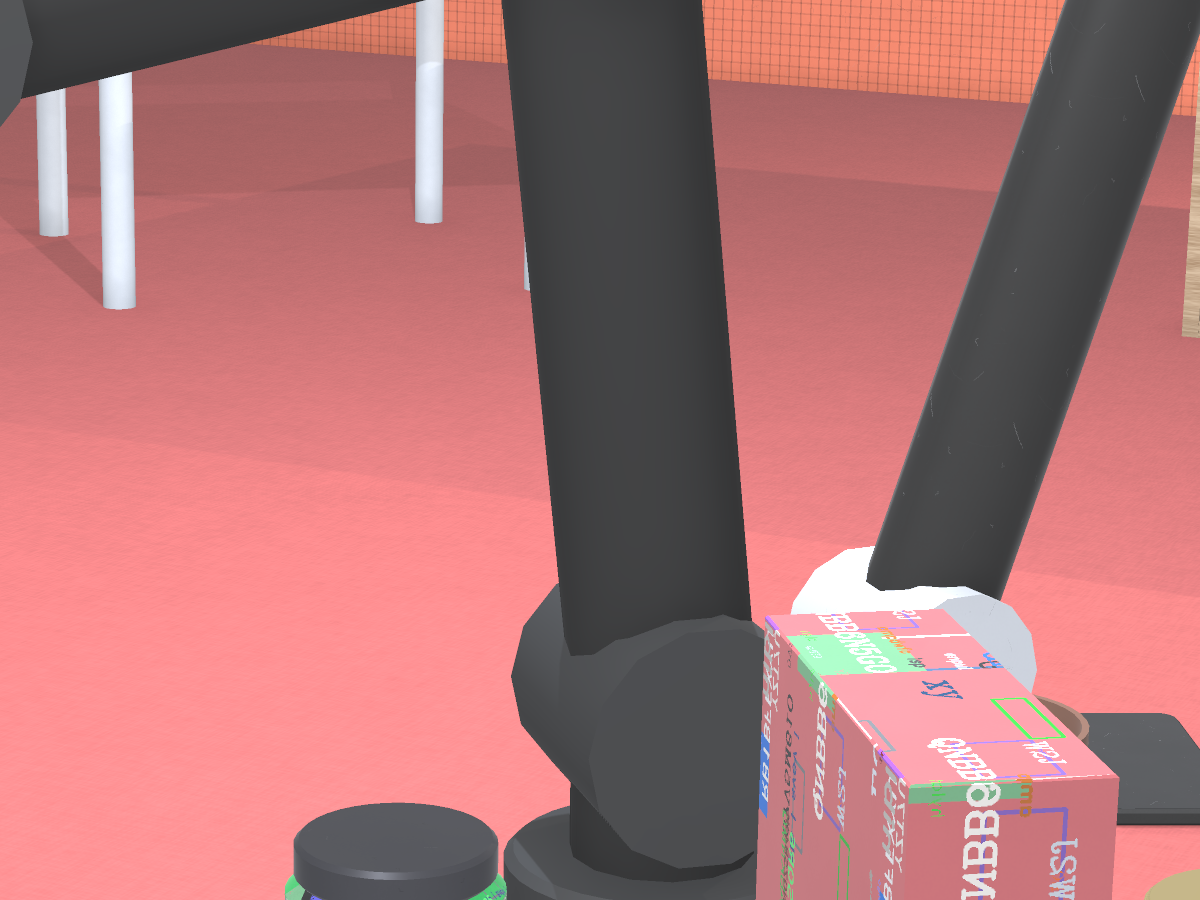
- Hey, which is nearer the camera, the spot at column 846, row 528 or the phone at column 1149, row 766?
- the phone at column 1149, row 766
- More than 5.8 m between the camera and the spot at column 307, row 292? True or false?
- false
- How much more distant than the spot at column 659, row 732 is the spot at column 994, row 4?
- about 2.9 m
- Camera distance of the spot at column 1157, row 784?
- about 1.5 m
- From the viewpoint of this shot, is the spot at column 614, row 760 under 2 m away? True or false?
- true
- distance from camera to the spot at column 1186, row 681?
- about 1.6 m
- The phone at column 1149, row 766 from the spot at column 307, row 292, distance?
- about 1.4 m
